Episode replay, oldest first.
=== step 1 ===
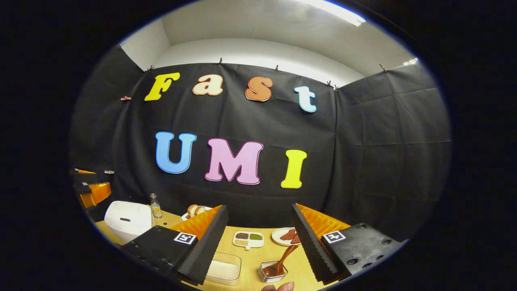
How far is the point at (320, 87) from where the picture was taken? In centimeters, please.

100.9 cm.

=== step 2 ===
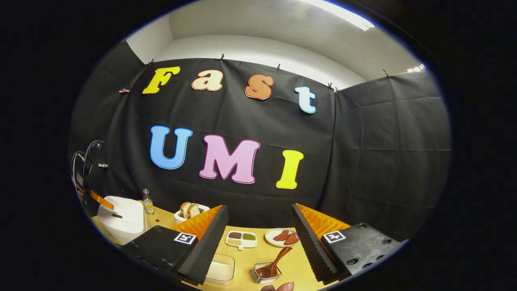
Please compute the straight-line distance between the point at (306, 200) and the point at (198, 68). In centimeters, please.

142.4 cm.

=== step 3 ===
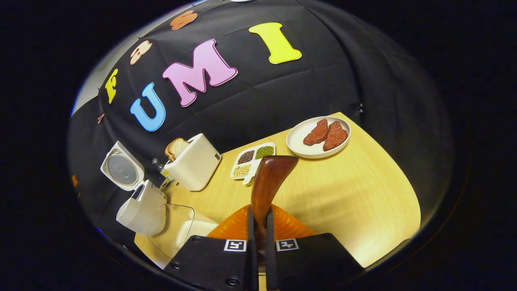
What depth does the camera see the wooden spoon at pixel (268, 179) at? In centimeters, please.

9.5 cm.

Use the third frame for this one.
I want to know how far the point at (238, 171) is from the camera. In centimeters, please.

39.8 cm.

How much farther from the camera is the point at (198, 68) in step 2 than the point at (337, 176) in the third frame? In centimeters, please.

51.7 cm.

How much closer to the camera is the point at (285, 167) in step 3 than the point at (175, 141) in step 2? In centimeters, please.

62.0 cm.

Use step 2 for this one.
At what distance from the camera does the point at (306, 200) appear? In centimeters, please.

86.0 cm.

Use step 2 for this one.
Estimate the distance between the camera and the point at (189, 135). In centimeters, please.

74.0 cm.

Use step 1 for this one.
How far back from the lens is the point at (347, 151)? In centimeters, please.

84.6 cm.

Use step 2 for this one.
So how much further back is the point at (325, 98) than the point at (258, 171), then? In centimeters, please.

18.6 cm.

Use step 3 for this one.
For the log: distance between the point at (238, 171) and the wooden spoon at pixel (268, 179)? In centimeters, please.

31.7 cm.

